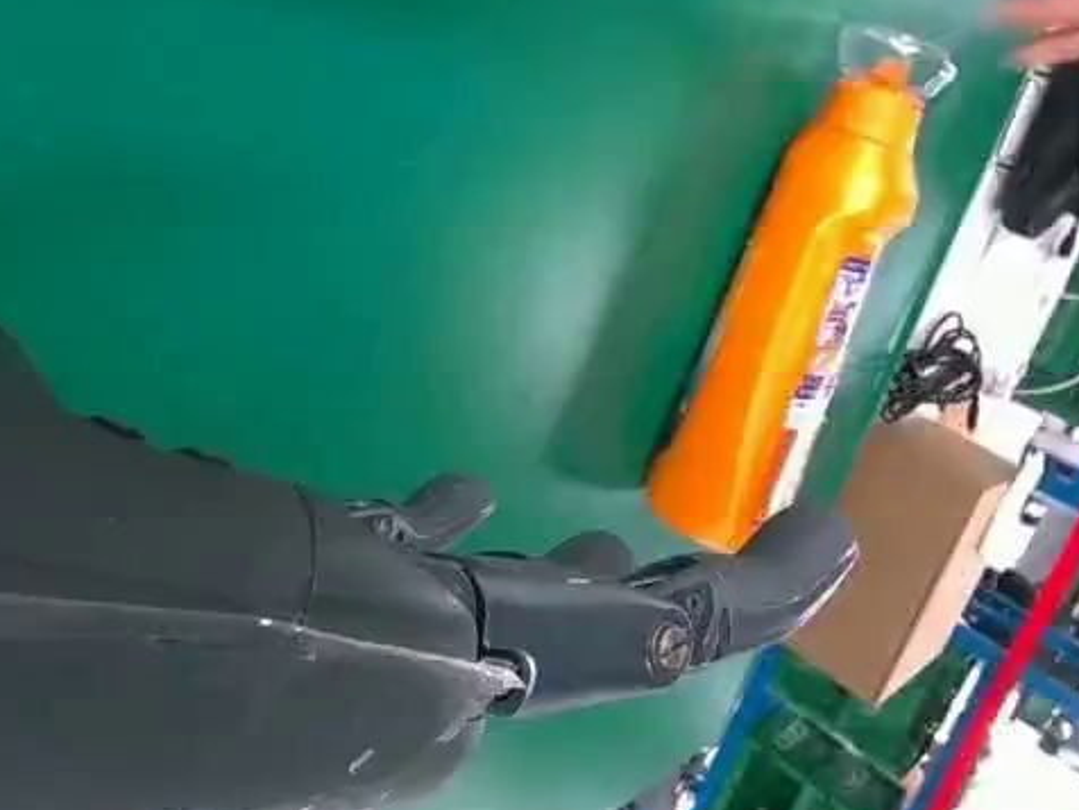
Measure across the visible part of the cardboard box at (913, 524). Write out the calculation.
Real size ≈ 25.1 cm
Edge pixels: (855, 695), (947, 429)
Apparent size = sqrt((947 - 855)^2 + (695 - 429)^2) = 281 px
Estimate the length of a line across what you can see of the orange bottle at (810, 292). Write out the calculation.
Real size ≈ 7.0 cm
Edge pixels: (742, 263), (857, 312)
Apparent size = sqrt((857 - 742)^2 + (312 - 263)^2) = 125 px
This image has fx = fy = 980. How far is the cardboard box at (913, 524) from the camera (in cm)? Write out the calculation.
Distance = focal length * real size / apparent size = 980 * 25.1 / 281 = 87.5 cm
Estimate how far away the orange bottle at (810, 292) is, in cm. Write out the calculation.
Distance = focal length * real size / apparent size = 980 * 7.0 / 125 = 54.9 cm
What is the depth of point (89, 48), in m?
0.244
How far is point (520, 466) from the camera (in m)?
0.480
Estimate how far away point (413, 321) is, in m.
0.378
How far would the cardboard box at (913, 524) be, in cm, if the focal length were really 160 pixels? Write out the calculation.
Distance = focal length * real size / apparent size = 160 * 25.1 / 281 = 14.3 cm
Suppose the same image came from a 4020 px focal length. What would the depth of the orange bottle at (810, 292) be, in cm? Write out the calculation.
Distance = focal length * real size / apparent size = 4020 * 7.0 / 125 = 225.1 cm
